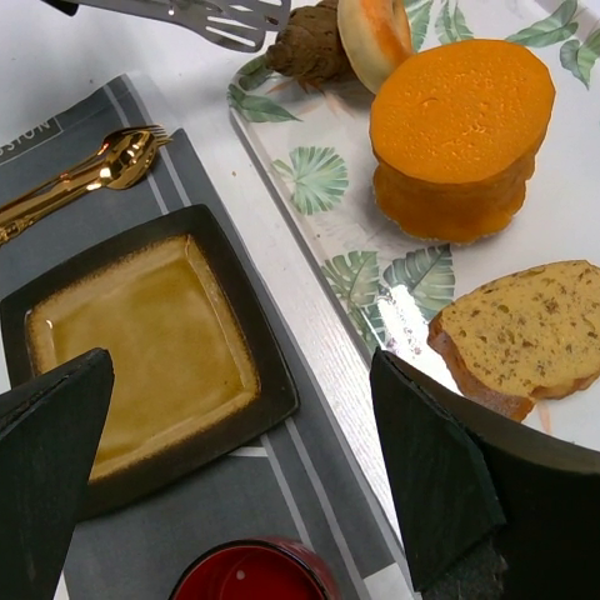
- Measured only along the gripper's pointing direction, how far away from the fingertips is the thick orange round seen at (461, 125) (inches)? Just the number.
= 8.0
- For alignment with the thick orange round seen at (461, 125), is a rightward move of the end effector required? Write 1 for yes and 0 for no.
= 1
